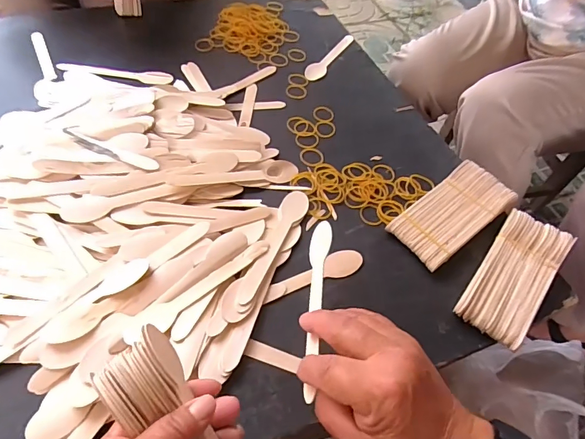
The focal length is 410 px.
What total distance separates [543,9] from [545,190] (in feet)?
1.59

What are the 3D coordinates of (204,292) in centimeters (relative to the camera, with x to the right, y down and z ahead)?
(-8.1, 6.8, 38.3)

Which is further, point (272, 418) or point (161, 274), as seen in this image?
point (161, 274)

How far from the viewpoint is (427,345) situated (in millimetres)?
391

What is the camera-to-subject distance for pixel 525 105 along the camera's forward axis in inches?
22.32

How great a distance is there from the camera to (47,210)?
401 mm

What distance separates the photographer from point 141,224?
41.2cm

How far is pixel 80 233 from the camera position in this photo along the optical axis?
15.72 inches

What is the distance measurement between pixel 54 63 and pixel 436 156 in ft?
1.75

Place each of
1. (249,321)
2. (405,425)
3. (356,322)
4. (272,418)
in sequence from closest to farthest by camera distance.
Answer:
(405,425)
(356,322)
(272,418)
(249,321)

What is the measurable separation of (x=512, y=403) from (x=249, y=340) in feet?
1.39

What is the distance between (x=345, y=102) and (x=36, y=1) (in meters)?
0.59

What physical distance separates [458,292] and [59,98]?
0.52 meters

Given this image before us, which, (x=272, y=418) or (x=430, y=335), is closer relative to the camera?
(x=272, y=418)

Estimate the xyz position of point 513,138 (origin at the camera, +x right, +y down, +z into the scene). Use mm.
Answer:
(312, -114, 585)

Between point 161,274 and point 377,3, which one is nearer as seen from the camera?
point 161,274

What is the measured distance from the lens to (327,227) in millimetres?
367

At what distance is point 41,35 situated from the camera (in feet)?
1.98

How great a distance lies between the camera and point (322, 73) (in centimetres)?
62.4

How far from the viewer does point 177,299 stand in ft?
1.23

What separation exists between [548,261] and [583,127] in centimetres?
32.7

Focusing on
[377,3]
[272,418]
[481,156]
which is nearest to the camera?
[272,418]

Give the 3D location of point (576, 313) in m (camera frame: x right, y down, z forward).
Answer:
(0.502, 0.166, 0.733)
